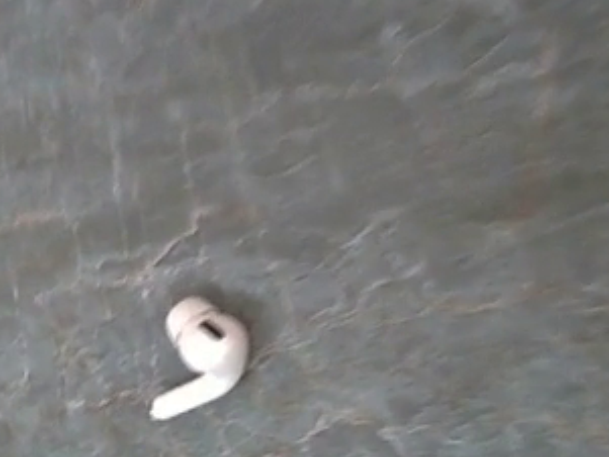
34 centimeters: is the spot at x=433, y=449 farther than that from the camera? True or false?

False.

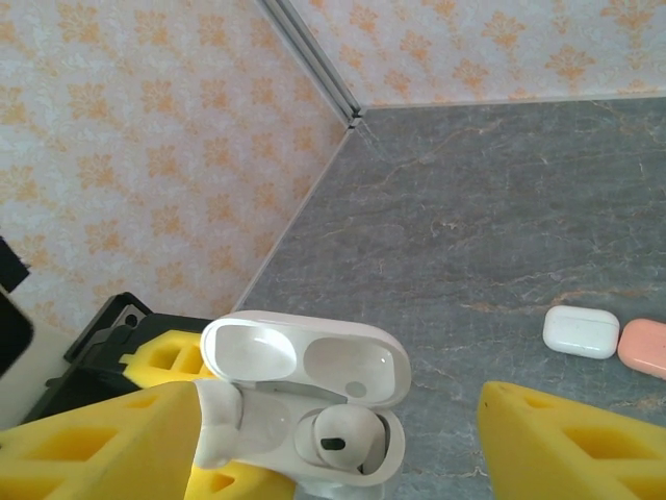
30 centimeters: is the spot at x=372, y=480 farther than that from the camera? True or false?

False.

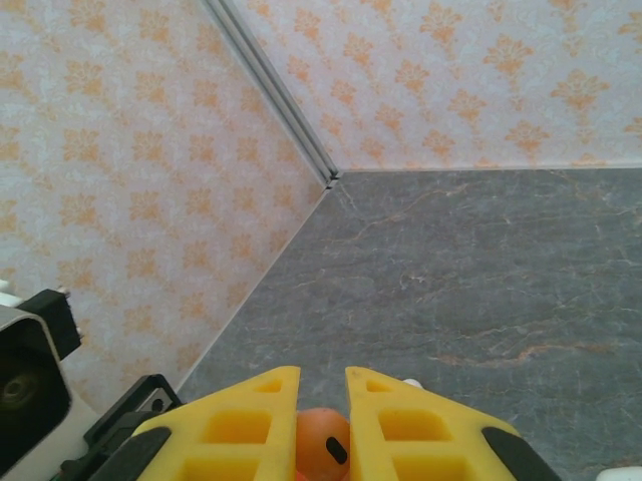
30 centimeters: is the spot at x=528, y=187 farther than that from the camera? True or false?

True.

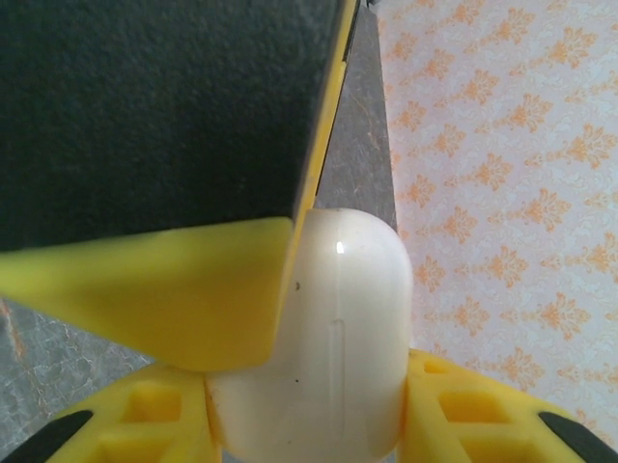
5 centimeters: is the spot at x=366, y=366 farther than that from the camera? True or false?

True.

